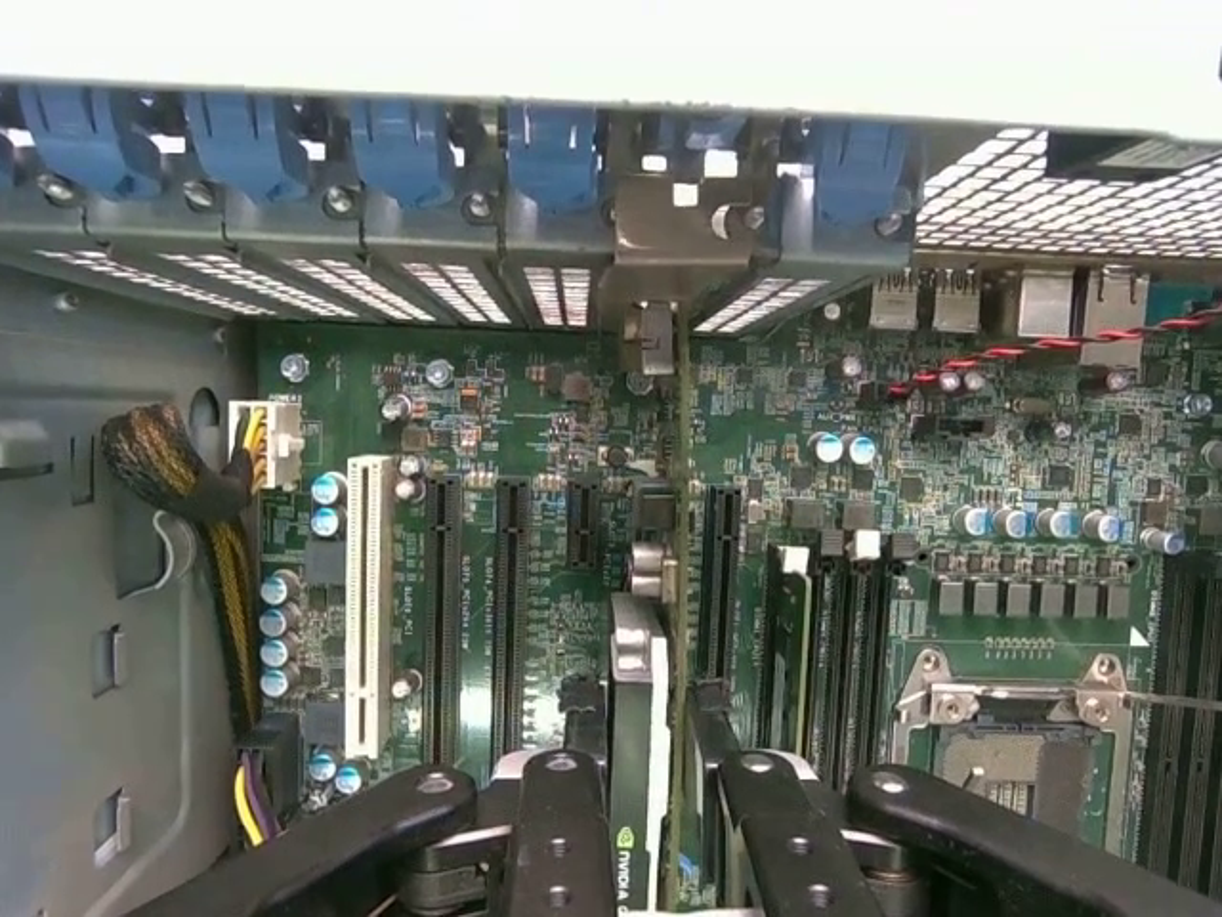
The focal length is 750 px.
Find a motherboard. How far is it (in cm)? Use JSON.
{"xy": [927, 564], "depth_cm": 23.0}
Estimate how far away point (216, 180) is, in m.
0.101
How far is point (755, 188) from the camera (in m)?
0.112
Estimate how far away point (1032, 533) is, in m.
0.230
